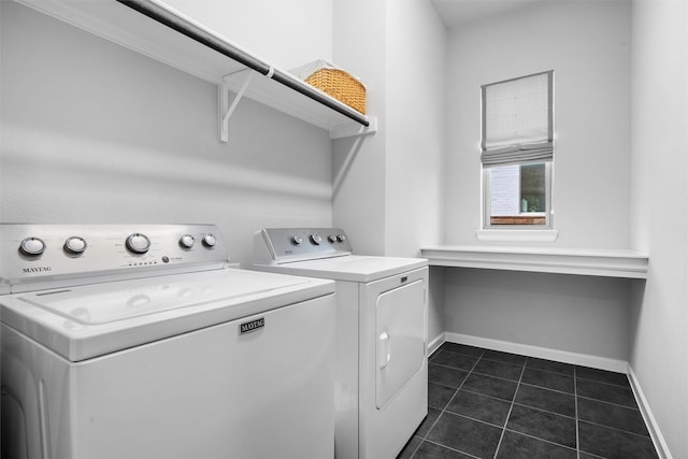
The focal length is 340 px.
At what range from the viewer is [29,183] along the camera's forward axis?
988 mm

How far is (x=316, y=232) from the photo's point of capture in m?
1.85

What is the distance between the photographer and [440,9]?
286 centimetres

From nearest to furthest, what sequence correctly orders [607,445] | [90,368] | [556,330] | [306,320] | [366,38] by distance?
[90,368]
[306,320]
[607,445]
[366,38]
[556,330]

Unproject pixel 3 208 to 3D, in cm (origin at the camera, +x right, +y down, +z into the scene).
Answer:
(-95, -6, 94)

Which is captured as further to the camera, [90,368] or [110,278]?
[110,278]

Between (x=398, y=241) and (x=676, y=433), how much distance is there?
152 centimetres

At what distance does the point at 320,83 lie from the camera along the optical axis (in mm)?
1780

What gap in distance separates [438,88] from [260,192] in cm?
205

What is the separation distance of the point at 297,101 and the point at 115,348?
1.51 metres

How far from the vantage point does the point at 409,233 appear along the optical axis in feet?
7.94

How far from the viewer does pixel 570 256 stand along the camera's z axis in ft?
7.06

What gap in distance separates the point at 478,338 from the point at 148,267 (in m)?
2.72

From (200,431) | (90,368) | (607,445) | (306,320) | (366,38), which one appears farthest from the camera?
(366,38)

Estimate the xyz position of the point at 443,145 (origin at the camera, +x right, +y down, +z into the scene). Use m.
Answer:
(0.92, -0.78, 3.10)

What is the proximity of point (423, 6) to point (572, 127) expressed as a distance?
1501mm

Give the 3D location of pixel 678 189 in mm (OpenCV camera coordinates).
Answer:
(1362, -162, 1365)

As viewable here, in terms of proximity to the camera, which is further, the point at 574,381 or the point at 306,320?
the point at 574,381

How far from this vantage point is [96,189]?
113 cm

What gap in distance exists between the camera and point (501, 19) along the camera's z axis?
9.53 ft

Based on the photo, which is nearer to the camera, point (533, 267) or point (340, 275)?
point (340, 275)

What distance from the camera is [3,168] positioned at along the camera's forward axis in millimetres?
938

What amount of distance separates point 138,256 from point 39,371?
1.66 feet
